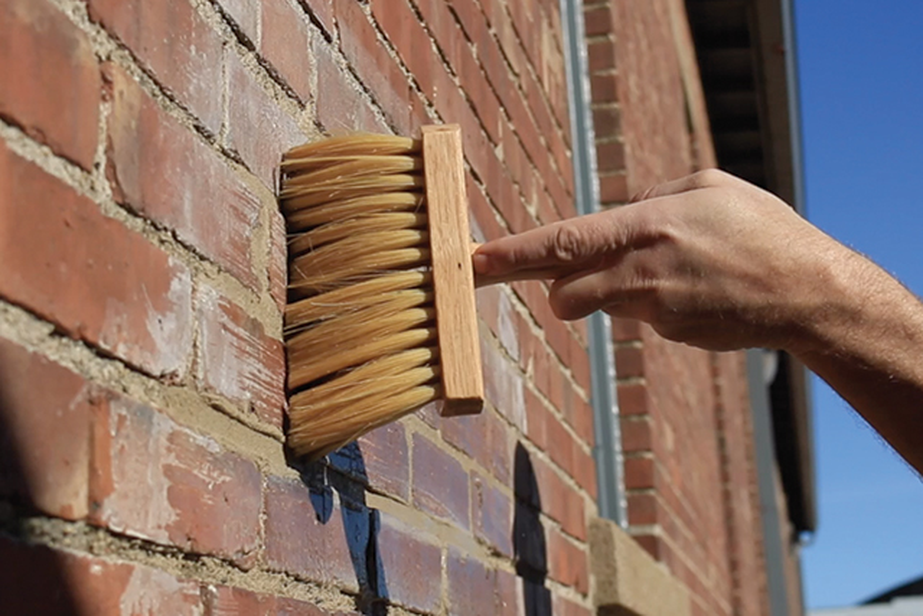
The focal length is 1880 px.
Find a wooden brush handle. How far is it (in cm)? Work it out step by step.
Position in the image: (452, 271)
Edge pixels: (440, 127), (463, 413)
Size in pixels = √((463 − 440)² + (413 − 127)²) = 287 px
Actual size ≈ 13.3 cm
Distance = focal length × actual size ÷ size in pixels = 1880 × 13.3 ÷ 287 = 87.1 cm
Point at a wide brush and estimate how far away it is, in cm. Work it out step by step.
Position in the image: (378, 284)
Edge pixels: (369, 429), (387, 137)
Size in pixels = √((387 − 369)² + (429 − 137)²) = 293 px
Actual size ≈ 13.5 cm
Distance = focal length × actual size ÷ size in pixels = 1880 × 13.5 ÷ 293 = 86.6 cm
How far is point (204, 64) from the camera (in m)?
0.79
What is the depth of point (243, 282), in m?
0.82
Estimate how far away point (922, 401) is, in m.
0.92
